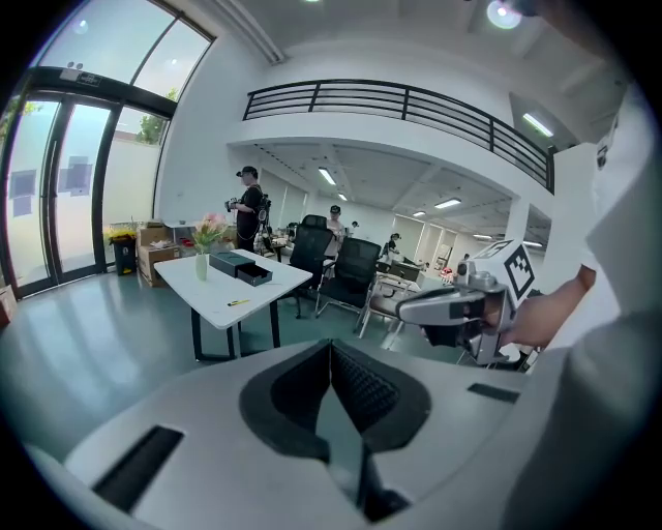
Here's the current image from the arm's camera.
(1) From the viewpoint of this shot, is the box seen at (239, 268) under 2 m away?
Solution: yep
